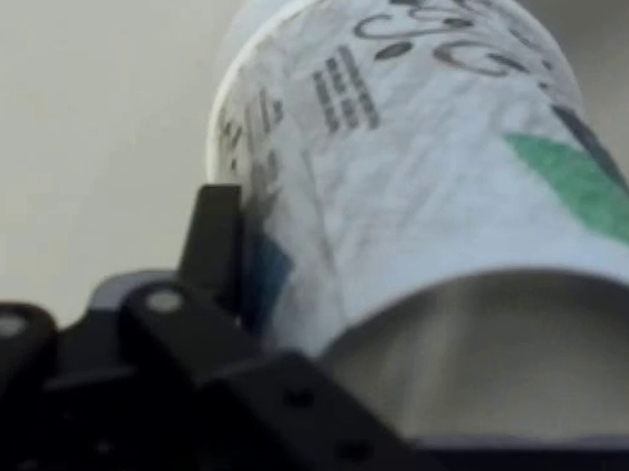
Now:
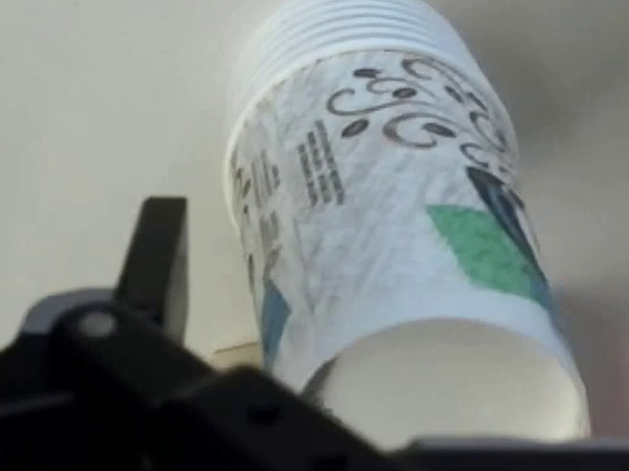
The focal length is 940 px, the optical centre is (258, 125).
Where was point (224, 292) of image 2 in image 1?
hidden
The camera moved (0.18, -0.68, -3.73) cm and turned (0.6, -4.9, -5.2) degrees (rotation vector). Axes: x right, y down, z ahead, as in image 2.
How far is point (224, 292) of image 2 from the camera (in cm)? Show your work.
Match in image 1: hidden, so can't triangulate
Depth by eye: about 37.3 cm
